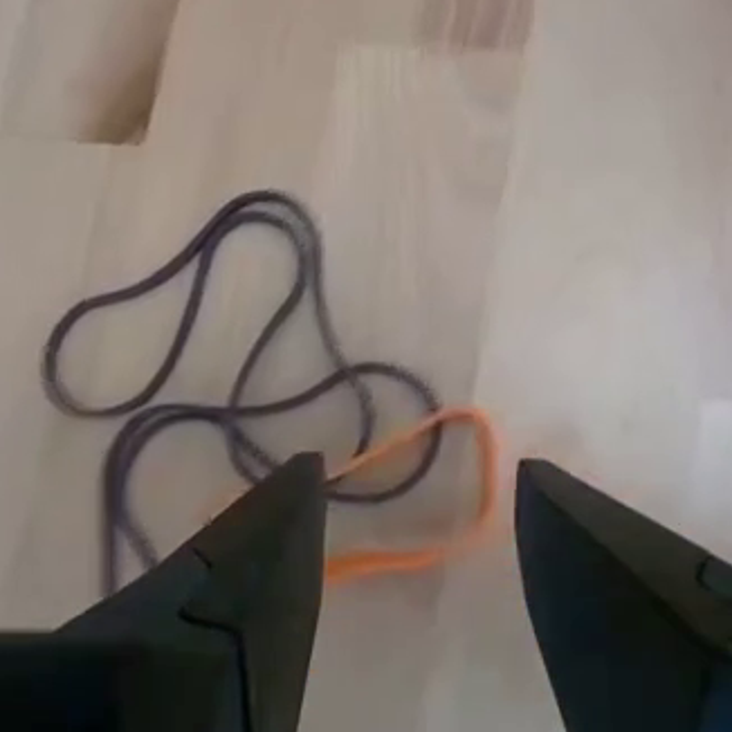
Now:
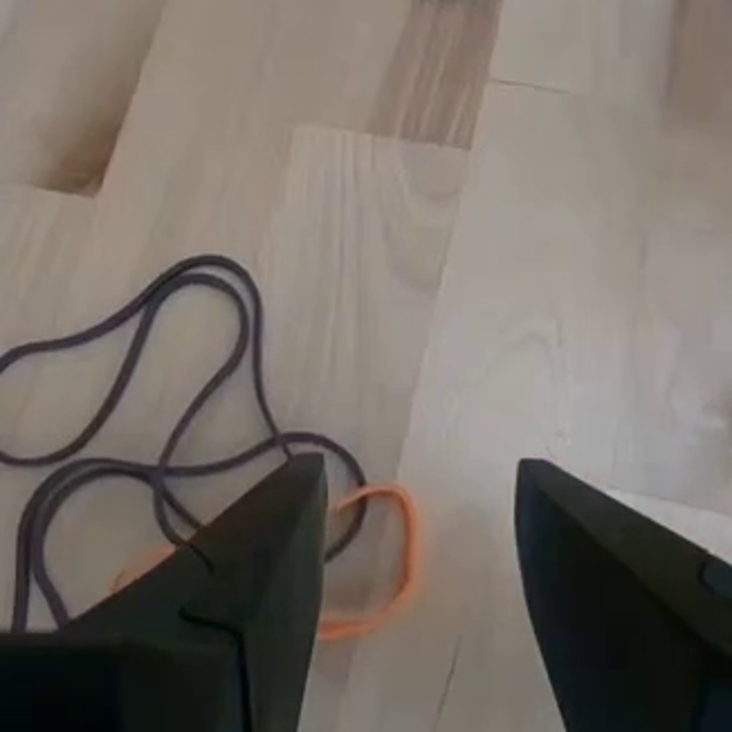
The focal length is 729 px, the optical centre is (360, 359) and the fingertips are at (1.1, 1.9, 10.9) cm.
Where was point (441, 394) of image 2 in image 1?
[512, 311]
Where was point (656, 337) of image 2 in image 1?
out of view
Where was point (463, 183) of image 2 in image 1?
[519, 88]
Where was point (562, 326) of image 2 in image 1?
[636, 231]
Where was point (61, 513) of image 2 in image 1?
[139, 460]
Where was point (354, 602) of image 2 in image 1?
[438, 528]
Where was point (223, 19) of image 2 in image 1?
out of view
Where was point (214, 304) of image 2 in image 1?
[270, 240]
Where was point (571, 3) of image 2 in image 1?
out of view
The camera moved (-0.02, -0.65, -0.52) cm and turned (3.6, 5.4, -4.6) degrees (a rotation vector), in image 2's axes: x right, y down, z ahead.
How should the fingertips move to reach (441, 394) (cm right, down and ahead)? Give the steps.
Match in image 1: (512, 311)
Lens distortion: small
Without the rotation = (512, 311) rotated by (-3.6, -5.4, 4.6) degrees = (443, 367)
Disparity in y = 367 - 394 = -27 px
Pixels from centre = 367 - 359 = 8 px
Depth = (focal length * move down - pixels from centre * move ahead) / disparity = (729 * (-0.65) - 8 * (-0.52)) / (-27) = (-473.85 - (-4.16)) / (-27) = -469.69 / (-27) = 17.4 cm
Right of the camera = (x - centre x) * depth / focal length = (441 - 360) * 17.4 / 729 = 1.9 cm
Down from the camera = (y - centre y) * depth / focal length = (394 - 359) * 17.4 / 729 = 0.8 cm
From the fingertips = (right, down, depth) - fingertips = (1.9, 0.8, 17.4) - (1.1, 1.9, 10.9) = (0.8, -1.1, 6.5) cm
Would the fingertips close on that exact spot? no
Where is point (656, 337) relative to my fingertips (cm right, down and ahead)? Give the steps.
Match in image 1: out of view, so can't triangulate
Depth: about 17.0 cm
Right of the camera = (x - centre x) * depth / focal length = (656 - 360) * 17.0 / 729 = 6.9 cm
Down from the camera = (y - centre y) * depth / focal length = (337 - 359) * 17.0 / 729 = -0.5 cm
From the fingertips = (right, down, depth) - fingertips = (6.9, -0.5, 17.0) - (1.1, 1.9, 10.9) = (5.8, -2.4, 6.1) cm
Would the fingertips close on that exact spot? no
